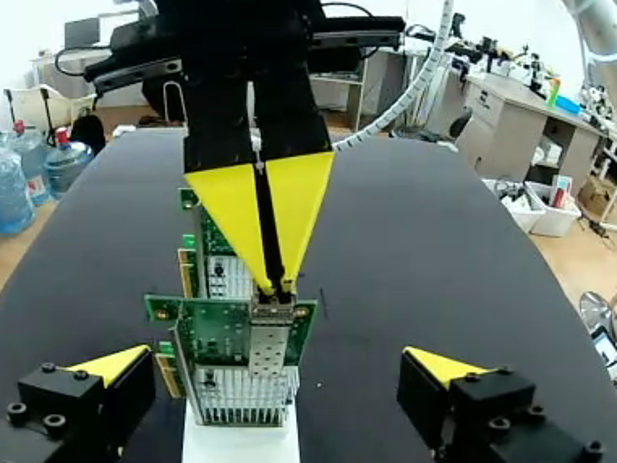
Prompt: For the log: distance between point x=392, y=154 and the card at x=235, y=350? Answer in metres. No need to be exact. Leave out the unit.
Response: 0.53

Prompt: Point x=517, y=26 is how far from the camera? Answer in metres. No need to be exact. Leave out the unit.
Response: 2.28

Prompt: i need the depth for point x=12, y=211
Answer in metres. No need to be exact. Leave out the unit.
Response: 1.23

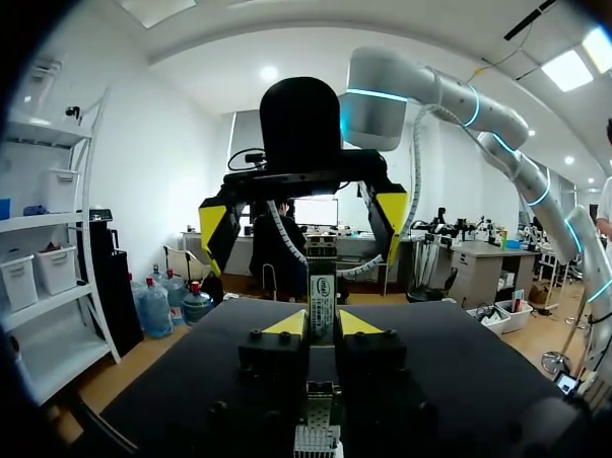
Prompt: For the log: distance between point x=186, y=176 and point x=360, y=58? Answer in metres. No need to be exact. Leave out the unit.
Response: 2.82

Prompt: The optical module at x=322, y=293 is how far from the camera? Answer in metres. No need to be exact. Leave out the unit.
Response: 0.10

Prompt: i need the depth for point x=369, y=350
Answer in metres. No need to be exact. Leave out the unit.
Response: 0.07

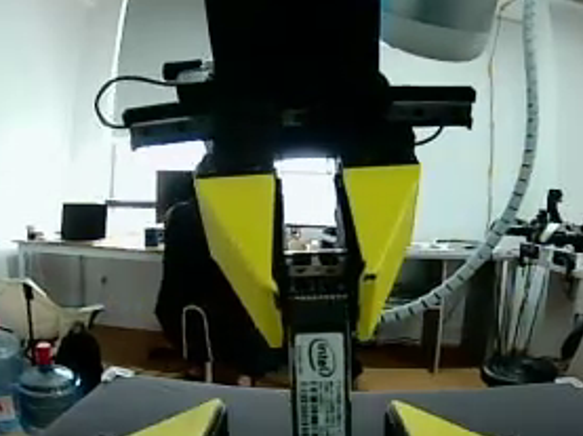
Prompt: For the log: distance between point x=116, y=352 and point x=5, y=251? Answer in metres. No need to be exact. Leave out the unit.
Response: 0.98

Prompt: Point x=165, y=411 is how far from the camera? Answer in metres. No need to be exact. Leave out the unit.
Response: 0.48

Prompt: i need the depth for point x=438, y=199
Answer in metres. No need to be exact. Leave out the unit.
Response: 2.83

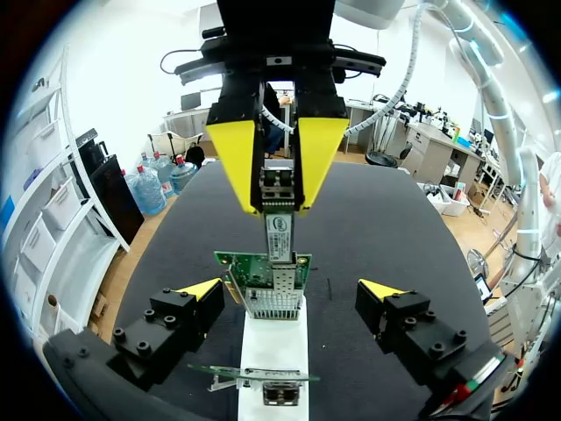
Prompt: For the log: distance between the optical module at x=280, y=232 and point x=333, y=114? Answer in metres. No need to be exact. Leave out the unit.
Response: 0.07

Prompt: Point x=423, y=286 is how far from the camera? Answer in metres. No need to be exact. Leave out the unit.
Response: 0.24

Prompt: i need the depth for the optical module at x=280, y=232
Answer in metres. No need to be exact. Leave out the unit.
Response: 0.10

